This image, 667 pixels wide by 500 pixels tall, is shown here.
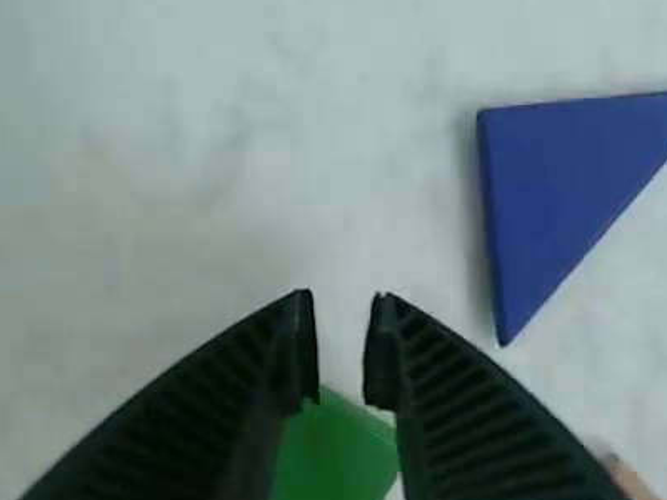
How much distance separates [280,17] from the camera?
155 millimetres

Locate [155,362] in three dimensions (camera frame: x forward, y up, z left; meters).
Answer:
(0.162, -0.024, 0.037)

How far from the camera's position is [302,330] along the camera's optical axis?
0.406 ft

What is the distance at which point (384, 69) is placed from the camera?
154 millimetres

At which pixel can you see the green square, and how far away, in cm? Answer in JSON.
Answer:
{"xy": [336, 489], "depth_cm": 15.2}

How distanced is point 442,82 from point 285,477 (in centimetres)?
8.6

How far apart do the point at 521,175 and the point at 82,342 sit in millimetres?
98

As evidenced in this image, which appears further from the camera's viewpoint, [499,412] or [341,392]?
[341,392]

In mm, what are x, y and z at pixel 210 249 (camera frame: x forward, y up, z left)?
(159, 0, 26)

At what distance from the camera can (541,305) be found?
14.8cm

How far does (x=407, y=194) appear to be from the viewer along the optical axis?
15.4cm

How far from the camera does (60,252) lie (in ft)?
0.535

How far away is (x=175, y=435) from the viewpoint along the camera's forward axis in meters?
0.097

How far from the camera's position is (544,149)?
0.146 meters

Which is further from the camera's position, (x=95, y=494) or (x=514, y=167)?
(x=514, y=167)

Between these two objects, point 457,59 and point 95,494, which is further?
point 457,59

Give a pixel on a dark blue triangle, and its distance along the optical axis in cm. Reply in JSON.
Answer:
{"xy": [577, 189], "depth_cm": 14.6}

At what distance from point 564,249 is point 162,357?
86mm
